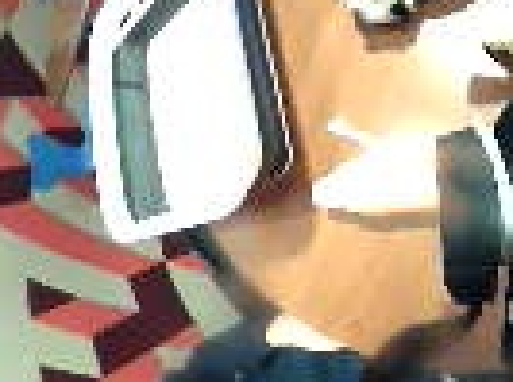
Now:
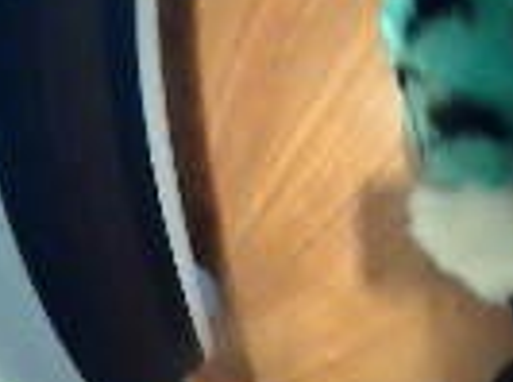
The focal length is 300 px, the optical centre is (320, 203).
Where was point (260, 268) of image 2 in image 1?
[318, 103]
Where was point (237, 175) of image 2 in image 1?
[304, 66]
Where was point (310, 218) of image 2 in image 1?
[337, 66]
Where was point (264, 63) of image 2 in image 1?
[311, 23]
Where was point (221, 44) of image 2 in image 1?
[292, 22]
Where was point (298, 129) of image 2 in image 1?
[328, 38]
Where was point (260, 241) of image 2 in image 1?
[317, 89]
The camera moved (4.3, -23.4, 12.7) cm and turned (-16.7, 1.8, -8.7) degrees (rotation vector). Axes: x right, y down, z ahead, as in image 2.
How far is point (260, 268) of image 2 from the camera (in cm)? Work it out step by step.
Match in image 1: (318, 103)
Lens distortion: small
Without the rotation = (318, 103) rotated by (16.7, -1.8, 8.7) degrees = (332, -7)
Parallax in y = -7 - 268 = -275 px
Pixels from centre = -7 - 203 = -210 px
Depth = (focal length · move down - pixels from centre · move ahead) / parallax = (300 · (-23.4) - (-210) · 12.7) / (-275) = (-7020 - (-2667)) / (-275) = -4353 / (-275) = 15.8 cm
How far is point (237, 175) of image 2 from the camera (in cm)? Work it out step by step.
Match in image 1: (304, 66)
Lens distortion: too large to triangulate
Estimated depth ≈ 14.1 cm
